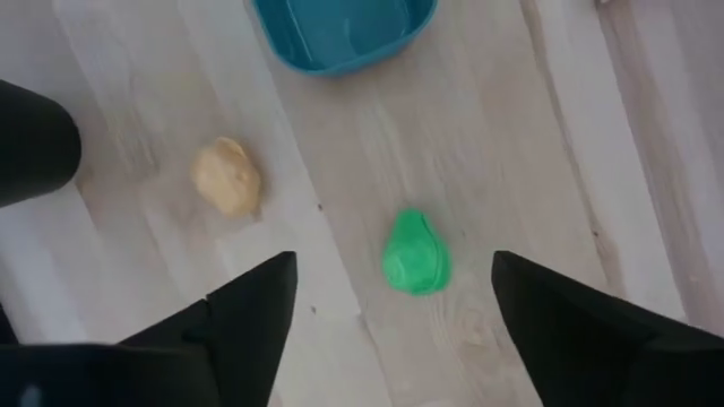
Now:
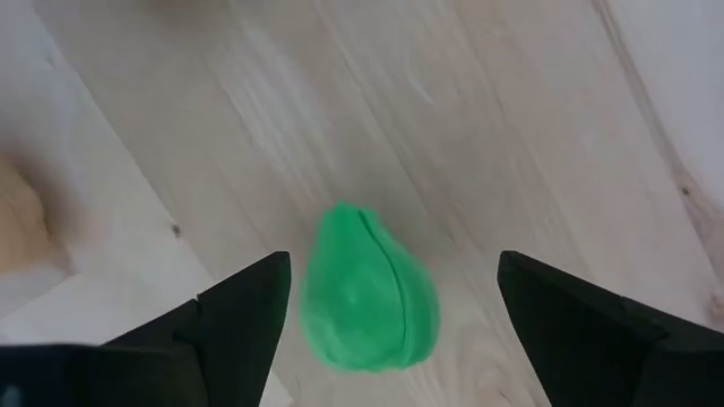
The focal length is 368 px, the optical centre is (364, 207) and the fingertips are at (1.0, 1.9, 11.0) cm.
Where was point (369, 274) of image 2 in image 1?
[422, 244]
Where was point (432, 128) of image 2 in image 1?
[464, 177]
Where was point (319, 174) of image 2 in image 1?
[400, 192]
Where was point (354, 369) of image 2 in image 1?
[403, 289]
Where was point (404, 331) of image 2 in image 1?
[435, 272]
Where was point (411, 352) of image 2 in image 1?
[436, 284]
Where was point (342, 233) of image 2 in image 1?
[409, 223]
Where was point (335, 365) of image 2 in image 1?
[394, 285]
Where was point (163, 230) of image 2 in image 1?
[313, 206]
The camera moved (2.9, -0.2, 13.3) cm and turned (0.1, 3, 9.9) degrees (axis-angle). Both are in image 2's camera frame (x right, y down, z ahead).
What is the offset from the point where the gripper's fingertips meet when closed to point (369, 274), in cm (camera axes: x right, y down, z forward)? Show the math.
Same point in image 1: (422, 244)
Lens distortion: small
Corrected for the turn = (422, 244) rotated by (-0.1, -3, -9.9) degrees = (408, 236)
Parallax in x = 408 - 369 = 39 px
Pixels from centre = 408 - 364 = 44 px
Depth = (focal length * move right - pixels from centre * move ahead) / parallax = (368 * 2.9 - 44 * 13.3) / 39 = (1067.2 - 585.2) / 39 = 482 / 39 = 12.4 cm
Right of the camera = (x - centre x) * depth / focal length = (369 - 364) * 12.4 / 368 = 0.2 cm
Down from the camera = (y - centre y) * depth / focal length = (274 - 207) * 12.4 / 368 = 2.3 cm
Offset = (right, down, depth) - fingertips = (0.2, 2.3, 12.4) - (1.0, 1.9, 11.0) = (-0.8, 0.4, 1.4) cm
Between the fingers? maybe
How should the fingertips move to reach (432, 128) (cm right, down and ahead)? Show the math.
Same point in image 1: (464, 177)
Lens distortion: small
Corrected for the turn = (464, 177) rotated by (-0.1, -3, -9.9) degrees = (437, 163)
Parallax in y = 163 - 128 = 35 px
Pixels from centre = 163 - 207 = -44 px
Depth = (focal length * move down - pixels from centre * move ahead) / parallax = (368 * (-0.2) - (-44) * 13.3) / 35 = (-73.6 - (-585.2)) / 35 = 511.6 / 35 = 14.6 cm
Right of the camera = (x - centre x) * depth / focal length = (432 - 364) * 14.6 / 368 = 2.7 cm
Down from the camera = (y - centre y) * depth / focal length = (128 - 207) * 14.6 / 368 = -3.1 cm
Offset = (right, down, depth) - fingertips = (2.7, -3.1, 14.6) - (1.0, 1.9, 11.0) = (1.7, -5.0, 3.6) cm
Between the fingers? no
